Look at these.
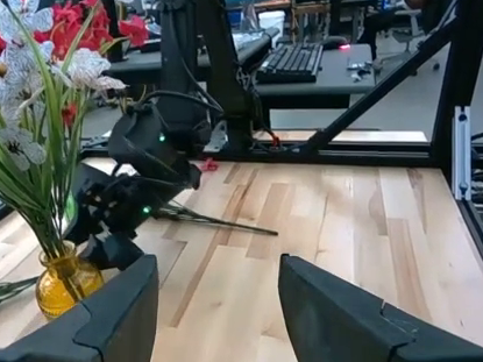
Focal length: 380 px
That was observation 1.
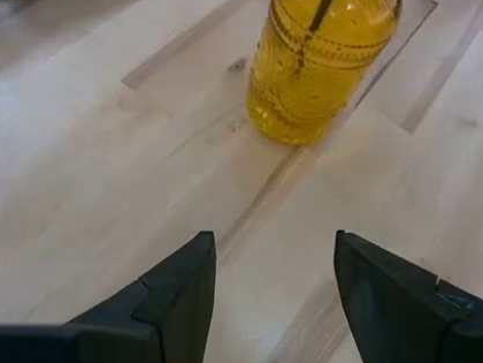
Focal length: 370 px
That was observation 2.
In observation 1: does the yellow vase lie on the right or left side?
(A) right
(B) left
(B) left
